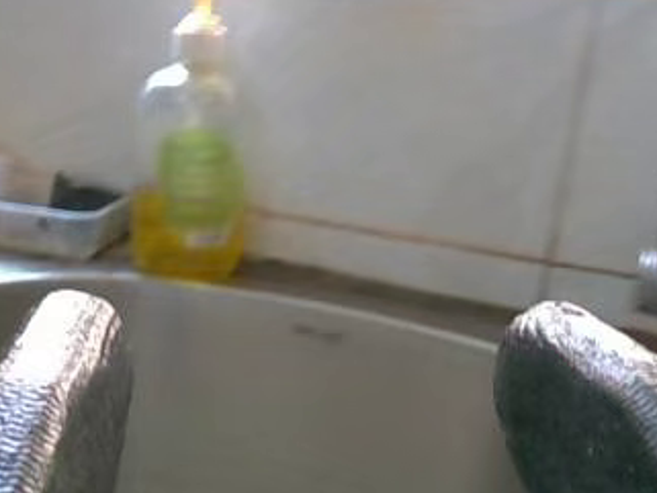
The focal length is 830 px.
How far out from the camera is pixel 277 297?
49.0 cm

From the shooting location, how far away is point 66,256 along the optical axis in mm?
502

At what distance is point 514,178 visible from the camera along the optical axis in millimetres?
491

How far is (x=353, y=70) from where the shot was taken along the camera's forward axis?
0.503 m

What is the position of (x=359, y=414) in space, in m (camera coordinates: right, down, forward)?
(0.016, 0.096, 0.478)

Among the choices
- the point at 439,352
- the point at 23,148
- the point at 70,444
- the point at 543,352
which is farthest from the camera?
the point at 23,148

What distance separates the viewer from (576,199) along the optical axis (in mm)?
484

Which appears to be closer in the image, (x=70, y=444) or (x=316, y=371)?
(x=70, y=444)

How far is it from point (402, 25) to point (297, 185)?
0.376 feet

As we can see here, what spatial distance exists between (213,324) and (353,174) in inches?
4.92

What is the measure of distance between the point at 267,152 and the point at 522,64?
0.527 feet

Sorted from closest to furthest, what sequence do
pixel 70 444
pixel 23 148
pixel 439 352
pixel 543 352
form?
pixel 70 444, pixel 543 352, pixel 439 352, pixel 23 148

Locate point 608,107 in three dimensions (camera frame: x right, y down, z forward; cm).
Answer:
(15.0, -7.5, 46.8)

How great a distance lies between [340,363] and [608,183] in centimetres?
17.8

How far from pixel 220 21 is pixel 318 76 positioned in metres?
0.071

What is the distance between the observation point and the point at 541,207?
1.607 ft

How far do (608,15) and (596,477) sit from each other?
1.395ft

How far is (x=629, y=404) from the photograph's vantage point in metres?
0.079

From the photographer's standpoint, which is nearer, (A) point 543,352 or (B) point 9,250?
(A) point 543,352

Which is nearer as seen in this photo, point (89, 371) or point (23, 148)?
point (89, 371)

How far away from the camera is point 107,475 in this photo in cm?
8.4

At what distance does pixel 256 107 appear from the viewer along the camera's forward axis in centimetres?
52.4

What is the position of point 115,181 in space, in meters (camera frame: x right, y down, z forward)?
(-0.147, -0.045, 0.560)
